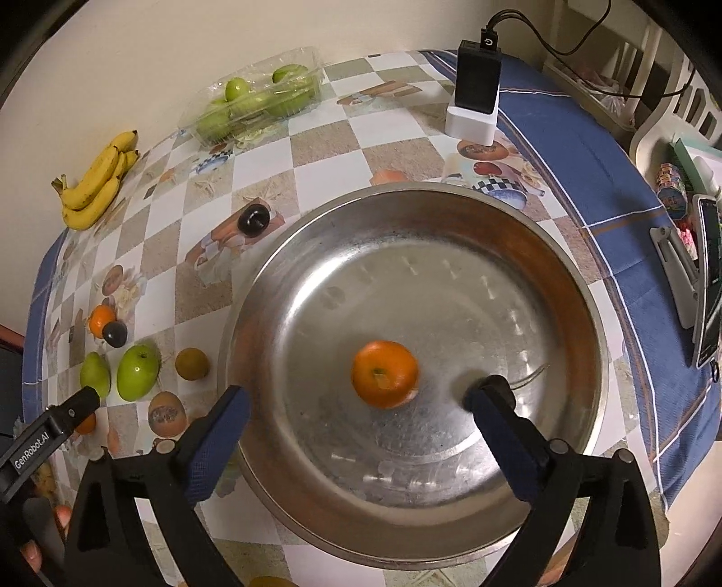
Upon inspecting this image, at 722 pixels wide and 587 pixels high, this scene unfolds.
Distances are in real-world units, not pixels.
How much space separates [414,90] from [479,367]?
0.321 metres

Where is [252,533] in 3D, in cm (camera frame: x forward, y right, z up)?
(14.2, -7.8, -16.2)

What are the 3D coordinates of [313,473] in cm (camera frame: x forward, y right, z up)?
(14.9, -2.9, -10.1)

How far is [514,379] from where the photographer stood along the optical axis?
0.152 meters

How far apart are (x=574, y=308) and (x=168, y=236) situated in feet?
1.193

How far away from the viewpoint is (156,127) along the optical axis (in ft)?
1.008

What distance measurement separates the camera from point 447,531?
117 mm

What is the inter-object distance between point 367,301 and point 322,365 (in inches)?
1.98

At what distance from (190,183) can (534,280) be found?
0.359 meters

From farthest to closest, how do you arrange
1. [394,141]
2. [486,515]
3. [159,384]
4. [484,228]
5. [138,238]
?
[138,238], [394,141], [159,384], [484,228], [486,515]

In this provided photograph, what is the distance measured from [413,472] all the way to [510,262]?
5.89 inches

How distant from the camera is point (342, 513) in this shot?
0.431 feet

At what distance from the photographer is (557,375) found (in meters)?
0.142

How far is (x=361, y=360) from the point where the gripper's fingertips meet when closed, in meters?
0.020

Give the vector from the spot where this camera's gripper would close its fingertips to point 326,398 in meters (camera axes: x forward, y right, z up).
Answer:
(0.037, -0.022, -0.018)

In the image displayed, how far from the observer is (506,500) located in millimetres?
121

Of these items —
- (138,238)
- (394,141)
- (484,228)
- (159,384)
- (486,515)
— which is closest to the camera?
(486,515)

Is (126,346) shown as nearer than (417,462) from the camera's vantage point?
No

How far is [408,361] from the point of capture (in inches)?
5.55

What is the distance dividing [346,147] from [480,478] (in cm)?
29.1

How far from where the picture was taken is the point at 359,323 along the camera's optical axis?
0.179m

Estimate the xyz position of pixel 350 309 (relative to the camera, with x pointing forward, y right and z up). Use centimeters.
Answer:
(18.2, -0.6, 0.0)

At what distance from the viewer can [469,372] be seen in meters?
0.159

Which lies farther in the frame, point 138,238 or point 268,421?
point 138,238

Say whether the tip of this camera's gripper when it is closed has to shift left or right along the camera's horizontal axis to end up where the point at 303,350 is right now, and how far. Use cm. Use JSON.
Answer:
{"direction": "left", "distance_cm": 3.8}

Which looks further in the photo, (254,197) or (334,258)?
(254,197)

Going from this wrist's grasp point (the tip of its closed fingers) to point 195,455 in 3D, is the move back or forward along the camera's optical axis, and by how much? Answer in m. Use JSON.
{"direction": "back", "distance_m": 0.068}
